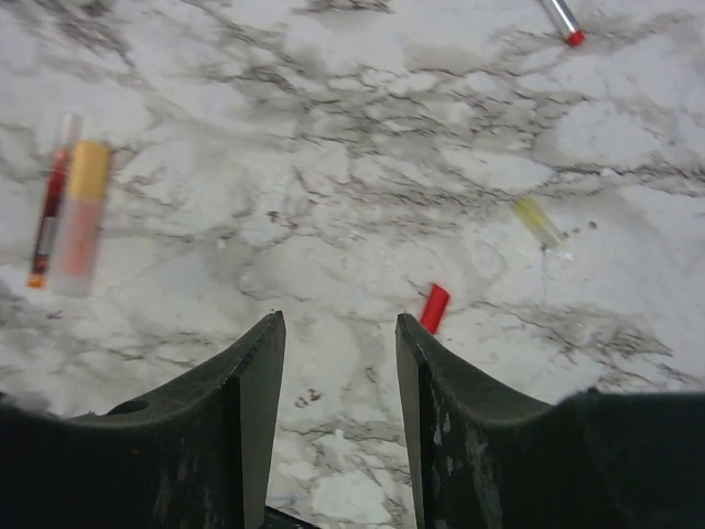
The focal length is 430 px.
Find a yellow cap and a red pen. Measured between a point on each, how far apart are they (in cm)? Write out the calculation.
Yellow cap: at (91, 157), depth ≈ 32.1 cm
Red pen: at (69, 129), depth ≈ 34.0 cm
Offset in the image plane ≈ 4.0 cm
Depth offset = 34.0 − 32.1 = 1.9 cm
Distance = √(offset in the image plane² + depth offset²) = √(4.0² + 1.9²) = 4.4 cm
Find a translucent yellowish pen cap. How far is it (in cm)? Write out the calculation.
Pixel: (527, 208)
Edge pixels: (520, 201), (558, 246)
Apparent size = √((558 − 520)² + (246 − 201)²) = 59 px
Real size ≈ 4.0 cm
Distance = focal length × real size ÷ apparent size = 430 × 4.0 ÷ 59 = 29.2 cm
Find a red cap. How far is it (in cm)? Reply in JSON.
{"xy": [438, 298], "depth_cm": 29.8}
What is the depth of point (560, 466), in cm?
3.6
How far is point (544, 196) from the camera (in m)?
0.30
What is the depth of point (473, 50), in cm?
30.2
